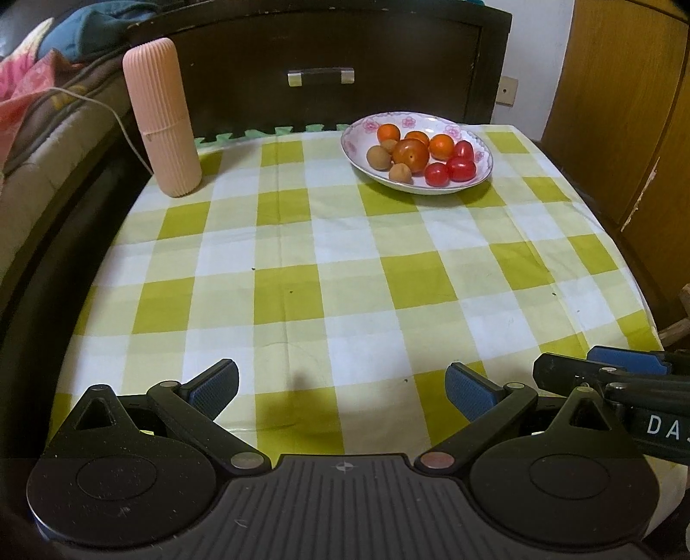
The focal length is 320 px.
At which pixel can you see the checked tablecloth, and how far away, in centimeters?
(345, 267), 28.1 centimeters

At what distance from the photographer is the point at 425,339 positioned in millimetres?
240

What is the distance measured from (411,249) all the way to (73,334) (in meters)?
0.33

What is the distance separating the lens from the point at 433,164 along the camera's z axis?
32.7cm

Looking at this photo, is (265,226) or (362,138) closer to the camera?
(265,226)

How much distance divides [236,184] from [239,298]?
169 mm

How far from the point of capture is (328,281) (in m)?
0.27

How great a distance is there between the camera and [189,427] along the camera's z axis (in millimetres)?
71

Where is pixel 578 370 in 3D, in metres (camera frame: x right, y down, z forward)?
(0.112, 0.038, 0.121)

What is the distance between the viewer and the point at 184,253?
287mm

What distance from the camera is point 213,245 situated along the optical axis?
11.55 inches

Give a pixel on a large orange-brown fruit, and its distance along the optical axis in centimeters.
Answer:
(411, 154), 32.7 centimeters

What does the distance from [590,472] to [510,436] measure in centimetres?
3.0

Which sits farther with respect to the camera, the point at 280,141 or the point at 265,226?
the point at 280,141

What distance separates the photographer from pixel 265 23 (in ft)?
1.00

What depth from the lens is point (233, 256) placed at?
28.6 centimetres

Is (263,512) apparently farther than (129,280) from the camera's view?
No

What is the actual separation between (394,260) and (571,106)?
34.99 inches

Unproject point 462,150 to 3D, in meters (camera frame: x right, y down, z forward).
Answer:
(0.140, -0.168, 0.340)
